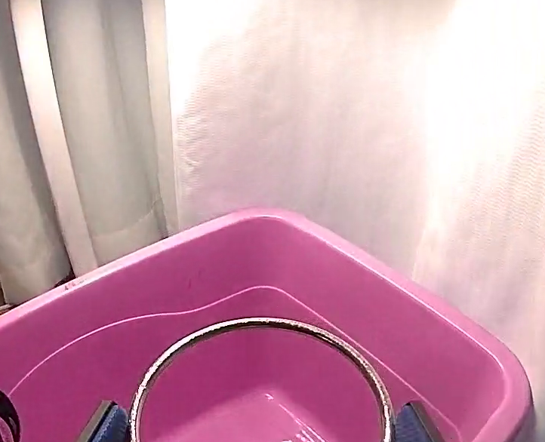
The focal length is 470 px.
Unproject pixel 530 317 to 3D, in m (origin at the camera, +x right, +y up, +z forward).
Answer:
(0.130, -0.043, 0.204)

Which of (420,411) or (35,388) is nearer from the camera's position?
(420,411)

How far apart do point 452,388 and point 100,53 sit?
46.4 centimetres

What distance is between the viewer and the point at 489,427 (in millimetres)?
187

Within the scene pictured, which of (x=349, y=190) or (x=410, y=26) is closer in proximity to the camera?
(x=410, y=26)

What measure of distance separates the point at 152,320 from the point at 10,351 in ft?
0.358

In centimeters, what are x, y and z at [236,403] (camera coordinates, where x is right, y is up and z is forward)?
(-3.4, -17.0, 41.3)

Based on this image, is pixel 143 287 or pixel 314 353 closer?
pixel 143 287

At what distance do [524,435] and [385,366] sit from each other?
11.5 centimetres

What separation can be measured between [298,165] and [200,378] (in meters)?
0.197

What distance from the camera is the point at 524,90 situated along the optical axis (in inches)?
6.95

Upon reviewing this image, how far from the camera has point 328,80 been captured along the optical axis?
31.4 centimetres

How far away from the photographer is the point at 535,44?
16.3cm

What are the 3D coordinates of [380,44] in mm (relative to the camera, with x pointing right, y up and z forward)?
(71, 120, 290)

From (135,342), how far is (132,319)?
0.069 ft

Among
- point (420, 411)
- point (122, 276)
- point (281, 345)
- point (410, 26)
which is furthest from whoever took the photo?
point (281, 345)

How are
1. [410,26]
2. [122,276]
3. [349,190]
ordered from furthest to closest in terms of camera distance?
[349,190]
[122,276]
[410,26]

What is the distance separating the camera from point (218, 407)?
404 mm

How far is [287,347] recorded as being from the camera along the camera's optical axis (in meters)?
0.387

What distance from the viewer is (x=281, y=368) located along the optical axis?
40.5 centimetres

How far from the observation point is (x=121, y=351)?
0.321 meters

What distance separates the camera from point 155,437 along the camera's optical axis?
371mm

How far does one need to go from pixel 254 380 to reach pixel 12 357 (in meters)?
0.230
